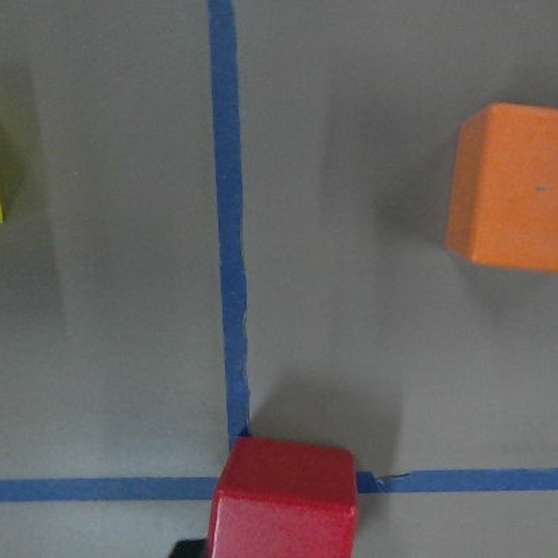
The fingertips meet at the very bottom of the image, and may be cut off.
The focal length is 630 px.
Measured along the approach axis, the fingertips are short of the red block @ x=283, y=512 by 5 cm.
Relative to my fingers, the red block @ x=283, y=512 is on my left.
